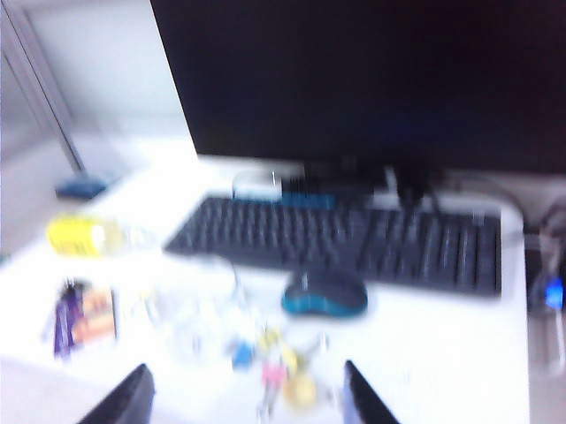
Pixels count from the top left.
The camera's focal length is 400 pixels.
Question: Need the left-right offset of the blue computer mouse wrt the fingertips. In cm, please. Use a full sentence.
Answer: With respect to the gripper tips, the lateral displacement of the blue computer mouse is 3.9 cm right.

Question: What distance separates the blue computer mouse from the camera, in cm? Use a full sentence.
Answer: The blue computer mouse has a depth from the camera of 43.4 cm.

